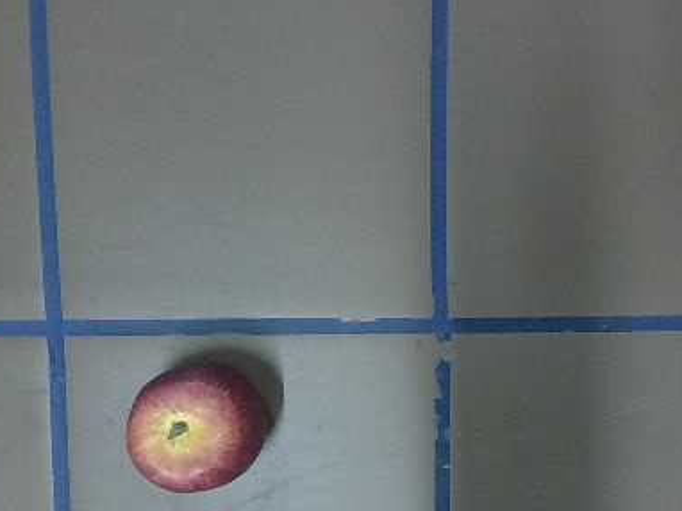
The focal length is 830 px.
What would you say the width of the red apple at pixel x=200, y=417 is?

7.7 centimetres

